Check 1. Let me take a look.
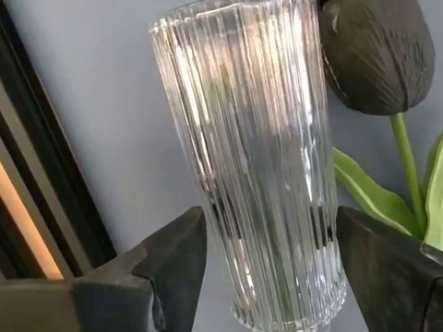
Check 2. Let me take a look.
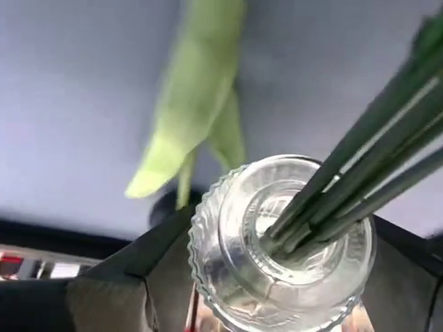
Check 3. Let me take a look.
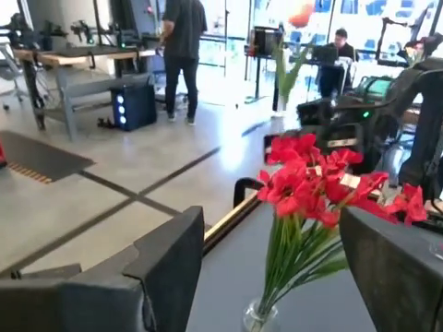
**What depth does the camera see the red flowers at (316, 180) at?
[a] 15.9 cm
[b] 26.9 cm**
[b] 26.9 cm

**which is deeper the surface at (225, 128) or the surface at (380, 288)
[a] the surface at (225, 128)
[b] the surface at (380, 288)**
[a] the surface at (225, 128)

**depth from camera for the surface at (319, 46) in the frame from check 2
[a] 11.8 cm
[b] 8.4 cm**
[b] 8.4 cm

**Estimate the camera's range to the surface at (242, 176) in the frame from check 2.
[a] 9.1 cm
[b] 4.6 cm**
[a] 9.1 cm

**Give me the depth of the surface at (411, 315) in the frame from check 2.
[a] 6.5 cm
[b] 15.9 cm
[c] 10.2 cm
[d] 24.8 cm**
[a] 6.5 cm

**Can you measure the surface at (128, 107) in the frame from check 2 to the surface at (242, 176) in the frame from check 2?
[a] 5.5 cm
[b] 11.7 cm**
[a] 5.5 cm

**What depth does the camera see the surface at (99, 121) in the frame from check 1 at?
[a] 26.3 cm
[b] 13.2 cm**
[b] 13.2 cm

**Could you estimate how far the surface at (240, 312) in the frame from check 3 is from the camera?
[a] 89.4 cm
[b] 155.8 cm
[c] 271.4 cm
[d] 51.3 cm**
[d] 51.3 cm

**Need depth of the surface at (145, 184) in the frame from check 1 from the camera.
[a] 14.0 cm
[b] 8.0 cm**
[a] 14.0 cm

